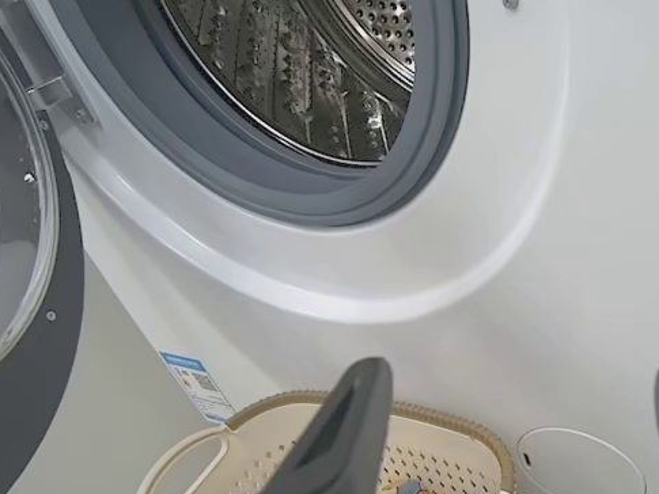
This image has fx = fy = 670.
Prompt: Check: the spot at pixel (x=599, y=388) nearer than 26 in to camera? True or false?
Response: True.

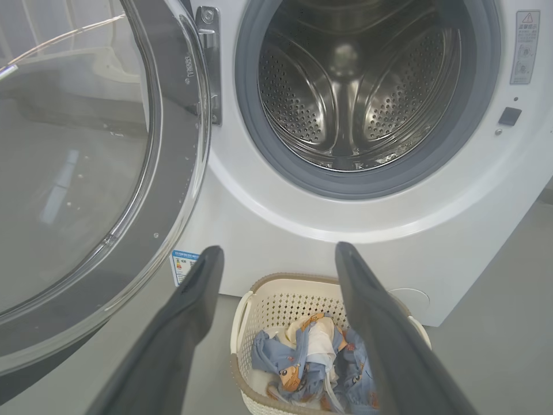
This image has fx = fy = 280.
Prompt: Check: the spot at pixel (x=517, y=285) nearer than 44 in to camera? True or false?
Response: True.

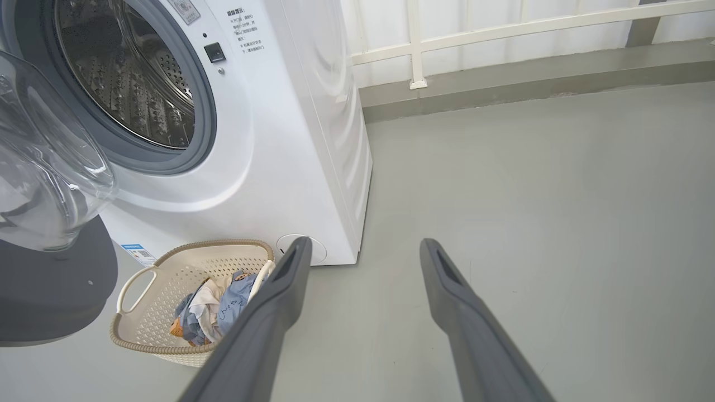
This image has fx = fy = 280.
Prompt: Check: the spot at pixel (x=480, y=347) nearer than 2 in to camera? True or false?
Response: False.

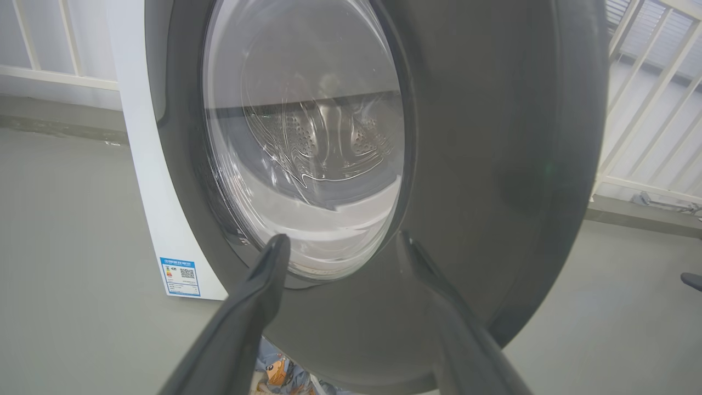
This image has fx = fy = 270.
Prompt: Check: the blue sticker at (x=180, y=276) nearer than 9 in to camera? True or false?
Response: False.

